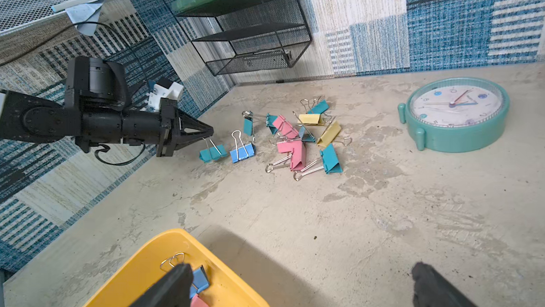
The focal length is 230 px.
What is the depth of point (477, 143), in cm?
30.8
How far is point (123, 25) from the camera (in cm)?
64.1
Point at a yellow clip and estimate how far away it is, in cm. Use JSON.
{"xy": [334, 127], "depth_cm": 44.0}
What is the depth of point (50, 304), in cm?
38.2
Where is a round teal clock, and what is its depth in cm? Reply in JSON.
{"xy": [454, 113], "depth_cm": 32.9}
